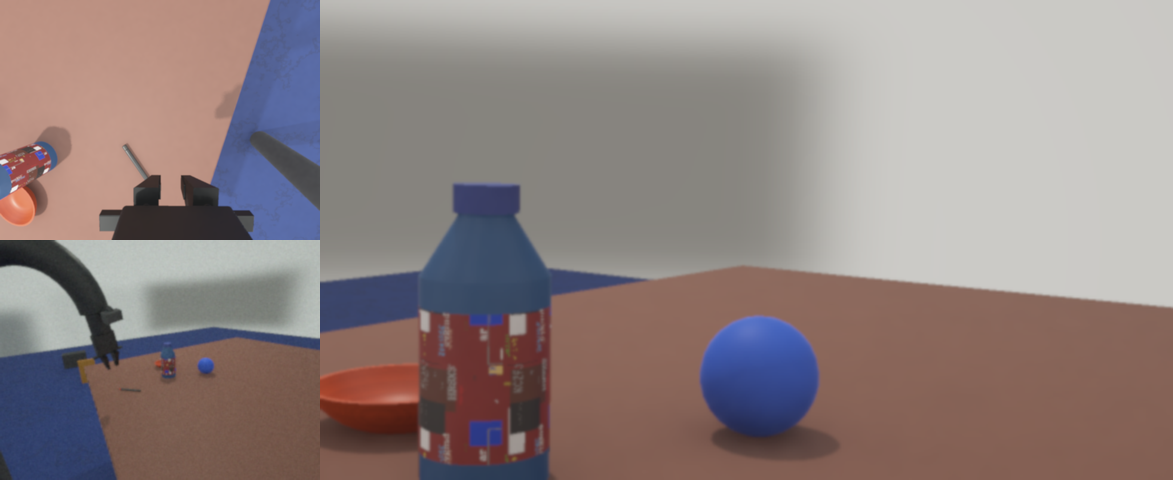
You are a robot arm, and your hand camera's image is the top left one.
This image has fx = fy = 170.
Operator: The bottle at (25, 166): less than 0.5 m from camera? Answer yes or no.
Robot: Yes
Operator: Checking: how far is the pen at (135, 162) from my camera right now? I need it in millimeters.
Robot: 275 mm
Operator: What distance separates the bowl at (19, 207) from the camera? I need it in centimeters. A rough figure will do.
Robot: 35 cm
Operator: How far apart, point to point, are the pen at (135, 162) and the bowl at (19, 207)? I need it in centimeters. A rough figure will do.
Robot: 28 cm
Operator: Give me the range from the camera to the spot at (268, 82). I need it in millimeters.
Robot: 786 mm
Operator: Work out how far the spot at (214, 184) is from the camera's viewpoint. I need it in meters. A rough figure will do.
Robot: 0.93 m
